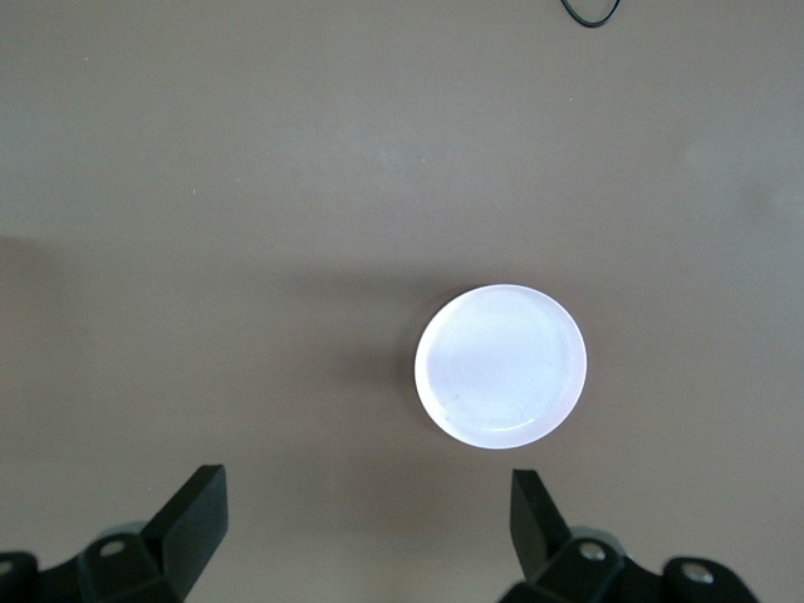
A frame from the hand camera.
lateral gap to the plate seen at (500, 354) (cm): right 11.9
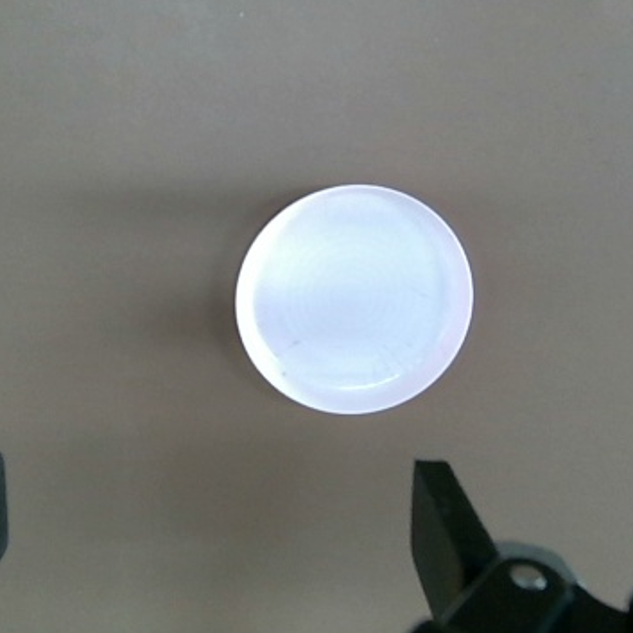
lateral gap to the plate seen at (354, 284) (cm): right 8.9
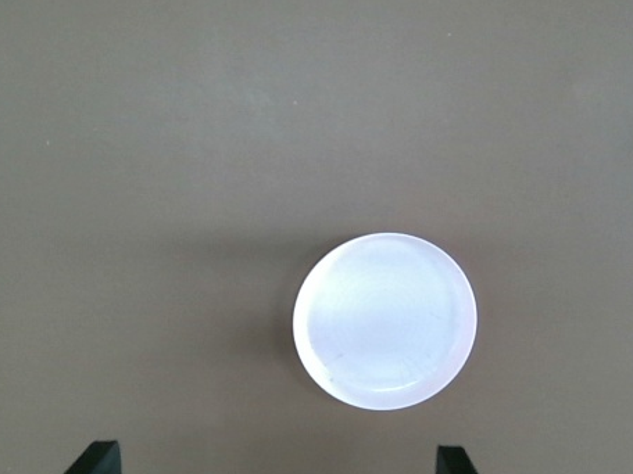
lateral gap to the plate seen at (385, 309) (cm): right 8.3
